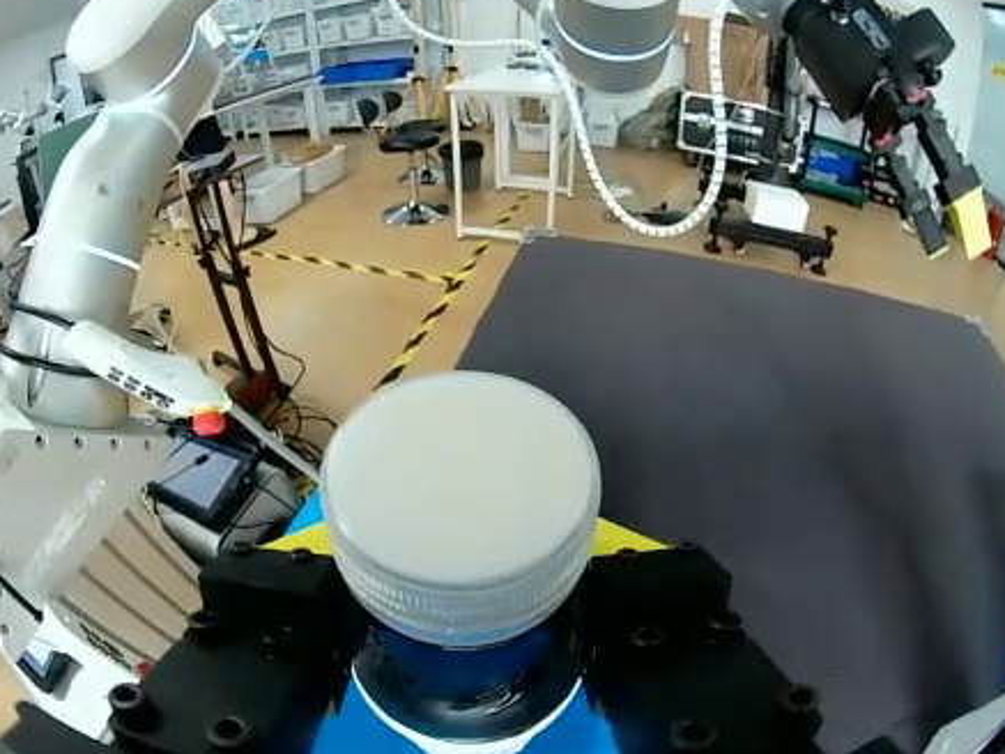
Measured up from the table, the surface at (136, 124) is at 21.9 centimetres.
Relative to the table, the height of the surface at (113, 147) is 20.7 centimetres.
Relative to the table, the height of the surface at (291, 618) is 18.0 centimetres.
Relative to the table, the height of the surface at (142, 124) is 21.6 centimetres.
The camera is 25.9 centimetres above the table.
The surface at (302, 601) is 18.2 centimetres above the table.
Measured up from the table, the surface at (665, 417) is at 0.0 centimetres.
